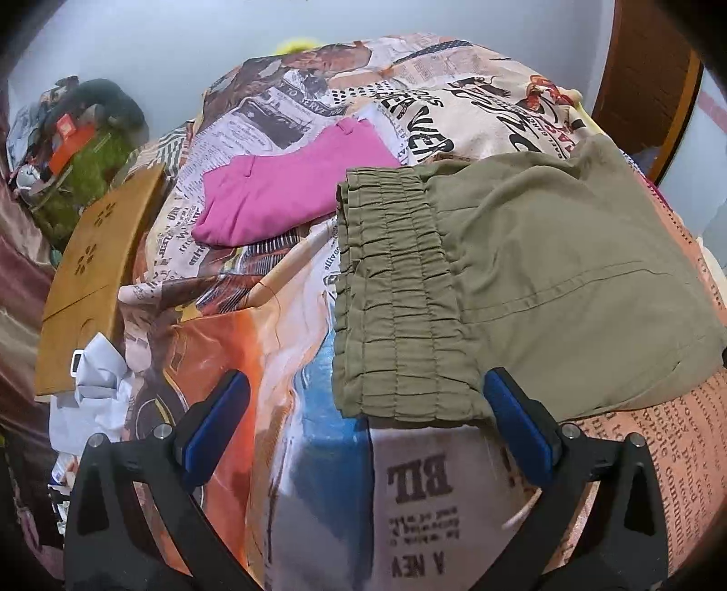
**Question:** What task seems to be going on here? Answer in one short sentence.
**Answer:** The gripper seems to be handling or folding clothes.

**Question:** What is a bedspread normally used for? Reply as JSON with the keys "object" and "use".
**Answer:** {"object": "bedspread", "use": "covering a bed"}

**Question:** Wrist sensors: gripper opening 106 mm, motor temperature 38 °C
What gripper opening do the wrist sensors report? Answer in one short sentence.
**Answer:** The reported gripper opening is 106 mm.

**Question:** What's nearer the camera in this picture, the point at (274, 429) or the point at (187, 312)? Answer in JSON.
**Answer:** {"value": "point at (274, 429)"}

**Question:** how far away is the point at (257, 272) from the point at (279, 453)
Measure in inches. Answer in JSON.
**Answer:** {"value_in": 7.4}

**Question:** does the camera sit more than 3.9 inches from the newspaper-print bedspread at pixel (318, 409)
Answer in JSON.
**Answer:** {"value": true}

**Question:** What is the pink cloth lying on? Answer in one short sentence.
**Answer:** The pink cloth is lying on the printed bed cover.

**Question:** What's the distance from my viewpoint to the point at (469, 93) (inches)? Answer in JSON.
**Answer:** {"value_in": 12.4}

